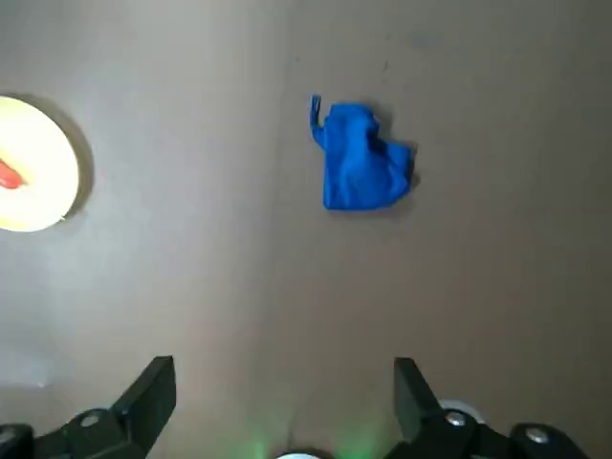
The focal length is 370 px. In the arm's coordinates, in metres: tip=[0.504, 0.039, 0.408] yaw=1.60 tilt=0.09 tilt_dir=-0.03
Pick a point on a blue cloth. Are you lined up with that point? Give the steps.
Blue cloth: at (368, 167)
Spot straight below the gripper: (303, 212)
Offset right in the picture ~ 0.089 m
Offset up in the picture ~ 0.065 m
Picture right, in the arm's axes = (cos(yaw), sin(yaw)) = (cos(1.60), sin(1.60)) = (-0.029, 1.000)
Picture up, in the arm's axes = (-sin(yaw), cos(yaw)) = (-1.000, -0.029)
Move = offset right * picture right + offset up * picture up = 0.089 * (-0.029, 1.000) + 0.065 * (-1.000, -0.029) = (-0.068, 0.087) m
New position = tip + move = (0.504, 0.039) + (-0.068, 0.087) = (0.436, 0.126) m
Length of the move = sqrt((-0.068)**2 + 0.087**2) = 0.110 m
Lined up (within 0.02 m)? 0.110 >= 0.02, so no
